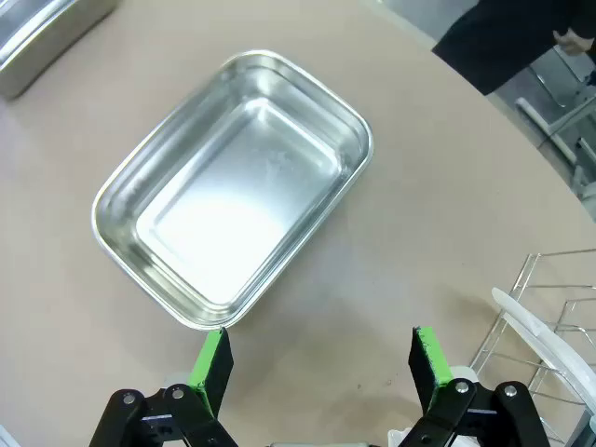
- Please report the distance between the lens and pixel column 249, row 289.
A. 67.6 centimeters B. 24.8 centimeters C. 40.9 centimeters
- B. 24.8 centimeters
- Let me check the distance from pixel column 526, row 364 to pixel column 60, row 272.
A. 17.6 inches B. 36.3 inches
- A. 17.6 inches
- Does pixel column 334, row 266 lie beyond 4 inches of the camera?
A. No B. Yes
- B. Yes
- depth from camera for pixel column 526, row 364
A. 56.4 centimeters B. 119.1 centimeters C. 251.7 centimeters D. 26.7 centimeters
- D. 26.7 centimeters
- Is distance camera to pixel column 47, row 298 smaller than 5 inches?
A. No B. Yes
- A. No
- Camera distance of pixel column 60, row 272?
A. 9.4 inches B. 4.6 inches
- A. 9.4 inches
